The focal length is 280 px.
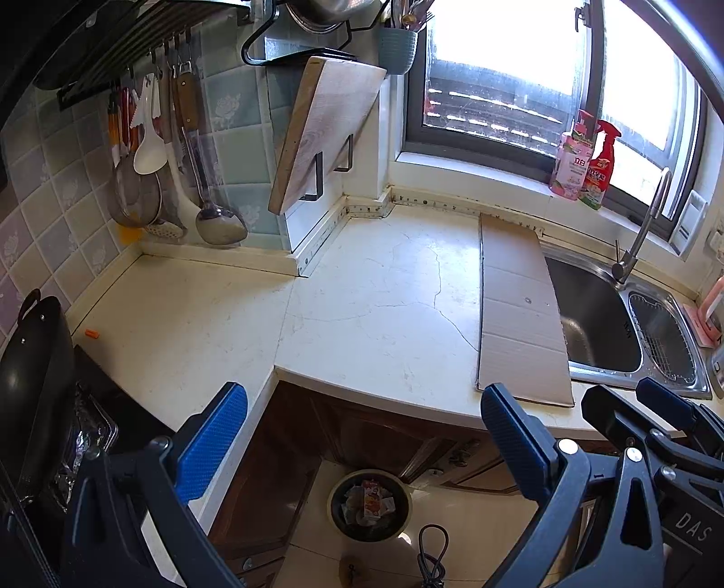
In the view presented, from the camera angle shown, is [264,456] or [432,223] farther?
[432,223]

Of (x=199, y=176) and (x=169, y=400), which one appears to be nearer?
(x=169, y=400)

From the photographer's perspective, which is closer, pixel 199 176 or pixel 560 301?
pixel 199 176

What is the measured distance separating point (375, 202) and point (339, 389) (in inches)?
17.74

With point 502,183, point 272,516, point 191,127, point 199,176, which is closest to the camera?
point 191,127

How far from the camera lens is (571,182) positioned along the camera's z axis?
0.529m

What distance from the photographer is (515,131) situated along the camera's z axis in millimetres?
602

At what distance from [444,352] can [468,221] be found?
411mm

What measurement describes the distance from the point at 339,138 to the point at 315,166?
0.269 feet

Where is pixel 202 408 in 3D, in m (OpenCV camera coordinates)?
(-0.213, 0.136, 0.315)

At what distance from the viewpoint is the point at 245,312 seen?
0.434 m

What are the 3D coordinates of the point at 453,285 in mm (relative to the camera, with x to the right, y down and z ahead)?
(165, -39, 475)

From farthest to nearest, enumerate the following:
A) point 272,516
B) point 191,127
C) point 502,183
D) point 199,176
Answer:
point 502,183, point 272,516, point 199,176, point 191,127

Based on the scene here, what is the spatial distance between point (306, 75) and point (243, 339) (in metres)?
0.365

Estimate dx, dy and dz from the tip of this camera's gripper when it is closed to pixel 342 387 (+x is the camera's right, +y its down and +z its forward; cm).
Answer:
(-2.2, 6.8, 21.5)

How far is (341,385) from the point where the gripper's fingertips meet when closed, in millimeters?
226

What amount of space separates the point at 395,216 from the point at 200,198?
439 millimetres

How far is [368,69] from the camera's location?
31.6 centimetres

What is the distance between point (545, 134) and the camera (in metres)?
0.568

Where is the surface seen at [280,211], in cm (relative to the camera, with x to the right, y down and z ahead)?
(-11.0, -13.3, 35.9)

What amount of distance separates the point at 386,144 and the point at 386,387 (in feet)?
1.775

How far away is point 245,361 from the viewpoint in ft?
1.209

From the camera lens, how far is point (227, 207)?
0.427 m

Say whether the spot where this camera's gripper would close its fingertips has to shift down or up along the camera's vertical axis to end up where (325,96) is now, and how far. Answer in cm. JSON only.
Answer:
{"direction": "up", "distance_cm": 28.2}

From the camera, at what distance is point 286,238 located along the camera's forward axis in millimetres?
453

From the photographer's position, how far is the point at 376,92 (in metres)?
0.427

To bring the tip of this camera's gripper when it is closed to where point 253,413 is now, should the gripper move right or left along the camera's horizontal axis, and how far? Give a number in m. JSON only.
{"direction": "left", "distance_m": 0.139}
